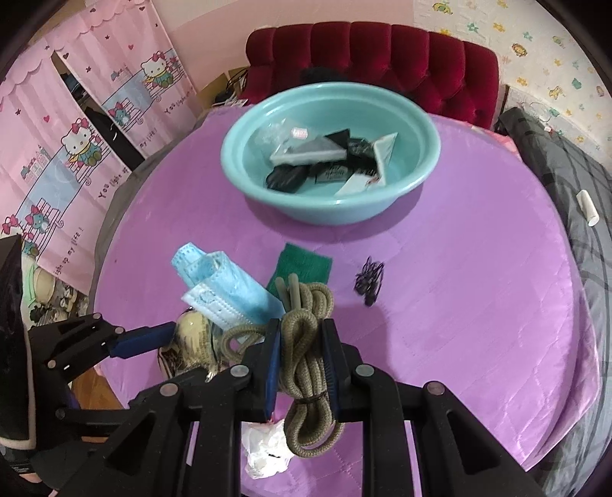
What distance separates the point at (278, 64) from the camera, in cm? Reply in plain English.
In camera coordinates, the point at (278, 64) has a depth of 84.1 cm.
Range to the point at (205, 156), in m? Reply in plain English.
The camera is separated from the point at (205, 156) by 0.408 m.
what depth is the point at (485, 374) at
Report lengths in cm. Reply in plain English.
Looking through the camera, the point at (485, 374) is about 17.6 cm away.
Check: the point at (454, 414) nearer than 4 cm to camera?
no
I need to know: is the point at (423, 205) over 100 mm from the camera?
yes
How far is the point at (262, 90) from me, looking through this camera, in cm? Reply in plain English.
The camera sees the point at (262, 90) at a depth of 91.2 cm.
